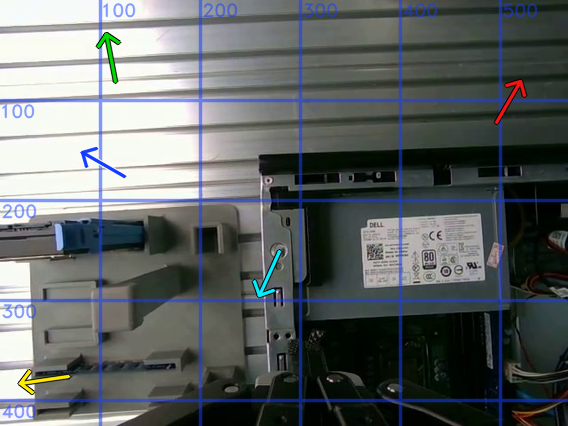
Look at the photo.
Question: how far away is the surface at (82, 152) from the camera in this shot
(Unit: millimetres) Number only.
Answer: 370

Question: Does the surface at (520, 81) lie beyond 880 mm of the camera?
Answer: no

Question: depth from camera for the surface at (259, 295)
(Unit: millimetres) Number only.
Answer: 369

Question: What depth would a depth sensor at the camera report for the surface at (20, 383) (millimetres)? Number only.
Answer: 362

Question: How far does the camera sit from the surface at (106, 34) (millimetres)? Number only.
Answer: 373

